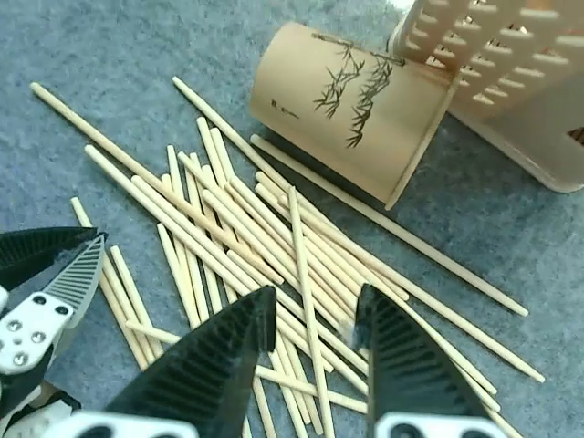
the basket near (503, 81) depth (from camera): 7.3 in.
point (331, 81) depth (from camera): 7.4 in.
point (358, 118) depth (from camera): 7.3 in.
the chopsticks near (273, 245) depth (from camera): 9.5 in.
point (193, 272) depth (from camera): 9.7 in.
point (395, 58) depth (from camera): 7.6 in.
